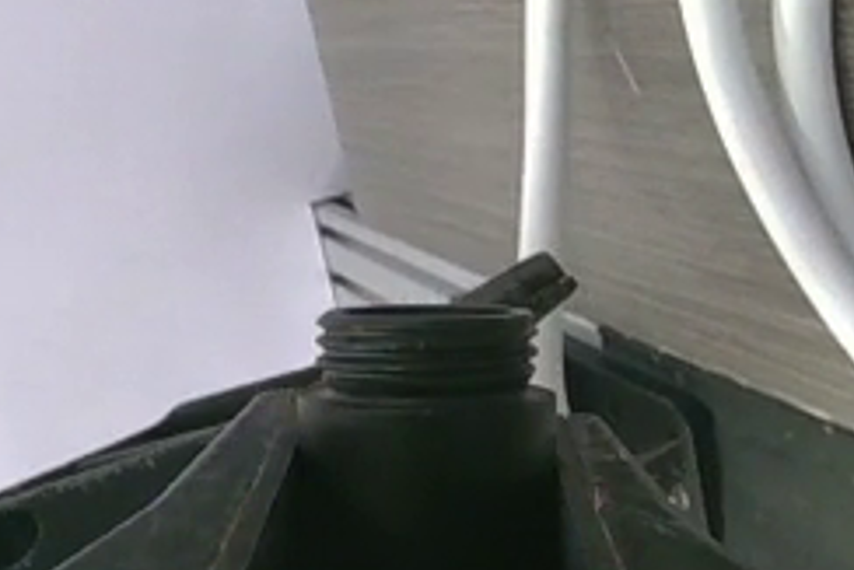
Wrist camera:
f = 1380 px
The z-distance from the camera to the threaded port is 13.3 cm.
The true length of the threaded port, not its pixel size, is 2.0 cm.
